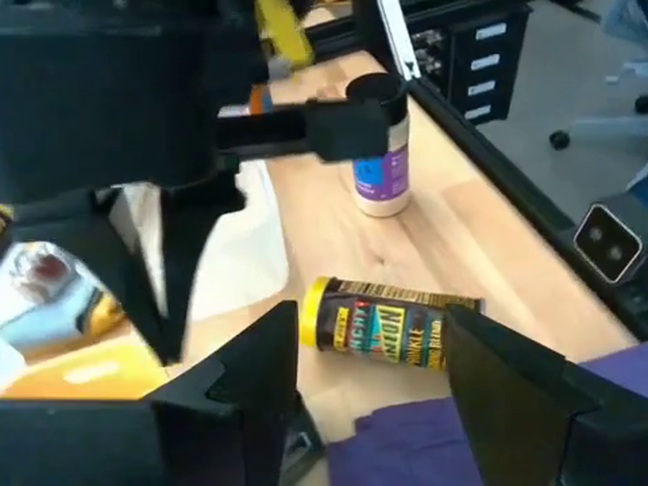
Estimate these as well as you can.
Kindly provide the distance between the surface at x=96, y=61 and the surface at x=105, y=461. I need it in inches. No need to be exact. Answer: 3 inches
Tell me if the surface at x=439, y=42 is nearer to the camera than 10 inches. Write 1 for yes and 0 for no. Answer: 0
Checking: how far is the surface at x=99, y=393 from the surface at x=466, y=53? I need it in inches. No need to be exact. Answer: 25 inches
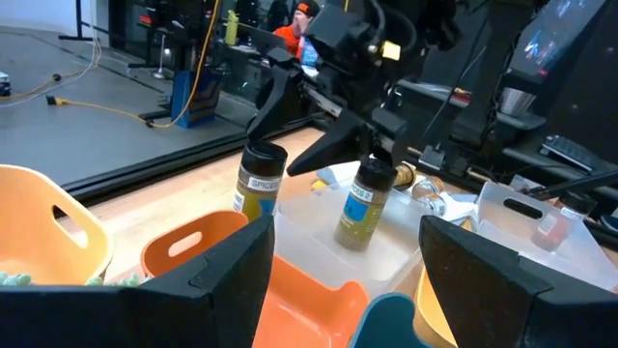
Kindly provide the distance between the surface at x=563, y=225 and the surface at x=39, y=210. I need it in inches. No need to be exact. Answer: 27 inches
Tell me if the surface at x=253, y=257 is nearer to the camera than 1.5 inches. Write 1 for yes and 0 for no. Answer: 0
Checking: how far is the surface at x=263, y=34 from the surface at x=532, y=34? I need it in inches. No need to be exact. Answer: 78 inches
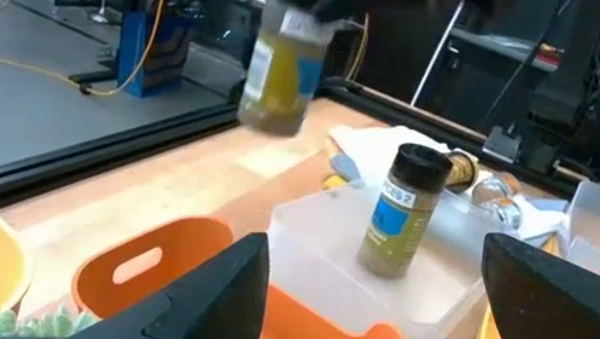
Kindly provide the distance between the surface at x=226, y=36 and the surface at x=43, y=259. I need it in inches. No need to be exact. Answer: 140 inches
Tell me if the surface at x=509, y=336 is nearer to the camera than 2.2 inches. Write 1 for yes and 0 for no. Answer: 0
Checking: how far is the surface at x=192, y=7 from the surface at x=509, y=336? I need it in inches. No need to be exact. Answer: 130 inches
